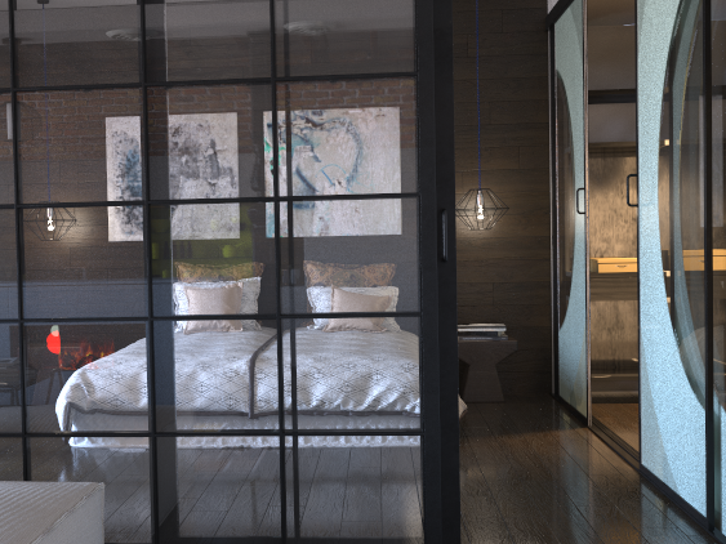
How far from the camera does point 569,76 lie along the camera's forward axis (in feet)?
22.7

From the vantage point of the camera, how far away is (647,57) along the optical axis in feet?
16.2

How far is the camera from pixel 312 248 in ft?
11.9

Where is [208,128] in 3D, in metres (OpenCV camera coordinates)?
(-0.49, -0.46, 3.62)

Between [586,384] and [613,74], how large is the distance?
93.0 inches

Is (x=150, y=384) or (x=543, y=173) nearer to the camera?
(x=150, y=384)

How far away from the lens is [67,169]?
3.63m

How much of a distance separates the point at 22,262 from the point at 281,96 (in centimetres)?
100

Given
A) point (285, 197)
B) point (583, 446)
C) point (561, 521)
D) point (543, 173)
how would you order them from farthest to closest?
point (543, 173), point (583, 446), point (561, 521), point (285, 197)

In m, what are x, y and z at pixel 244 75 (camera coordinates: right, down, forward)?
(-0.38, -0.62, 3.62)

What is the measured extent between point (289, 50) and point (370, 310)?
2.81 ft

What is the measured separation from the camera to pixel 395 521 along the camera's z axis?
3645 mm

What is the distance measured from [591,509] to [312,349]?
4.88 ft

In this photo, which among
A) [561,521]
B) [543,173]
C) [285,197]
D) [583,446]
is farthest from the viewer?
[543,173]

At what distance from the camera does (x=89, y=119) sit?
3.63 metres

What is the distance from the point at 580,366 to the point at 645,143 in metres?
1.98

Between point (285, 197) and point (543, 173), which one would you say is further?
point (543, 173)

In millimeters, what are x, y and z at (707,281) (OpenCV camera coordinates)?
(1187, 35, 4105)

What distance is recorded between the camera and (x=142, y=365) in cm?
364

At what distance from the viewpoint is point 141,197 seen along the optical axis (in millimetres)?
3630

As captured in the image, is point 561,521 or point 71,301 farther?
point 561,521

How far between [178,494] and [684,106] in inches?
92.4

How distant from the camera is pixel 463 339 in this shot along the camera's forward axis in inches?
295
